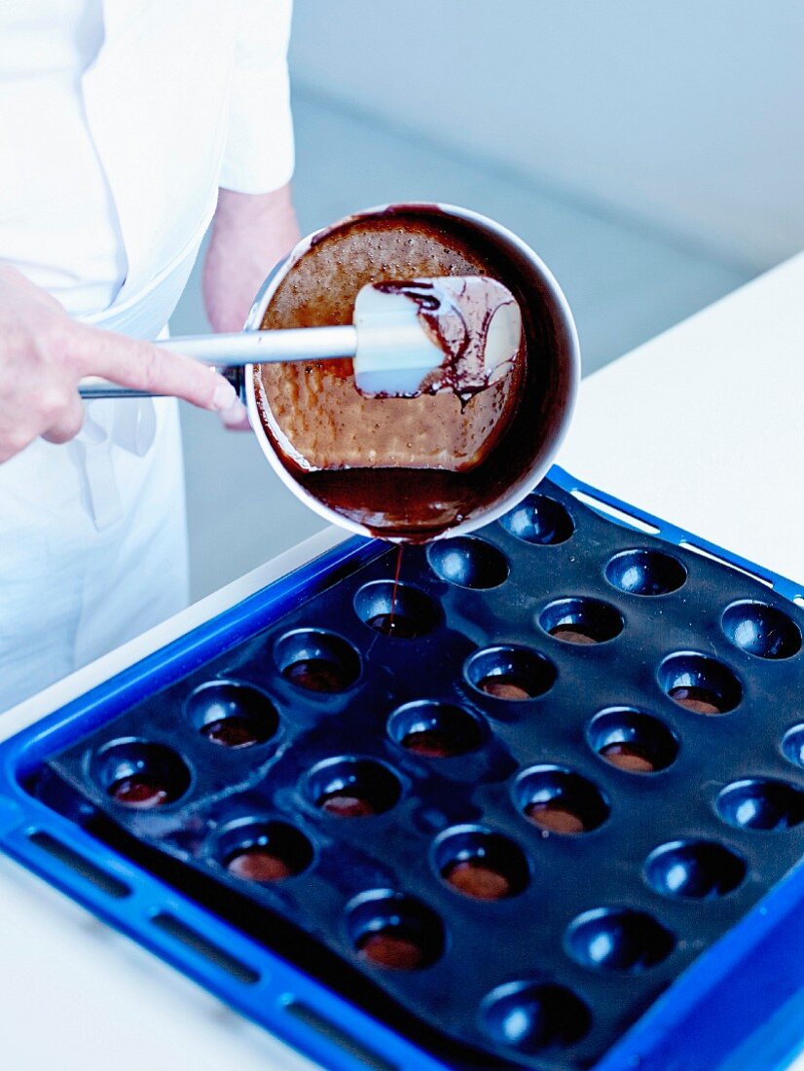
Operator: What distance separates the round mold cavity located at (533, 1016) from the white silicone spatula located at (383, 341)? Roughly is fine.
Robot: 347 millimetres
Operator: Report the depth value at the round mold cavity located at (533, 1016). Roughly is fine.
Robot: 931 millimetres
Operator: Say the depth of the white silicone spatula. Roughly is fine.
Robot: 1057 millimetres
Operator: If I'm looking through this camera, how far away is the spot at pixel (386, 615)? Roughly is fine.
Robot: 1173 millimetres
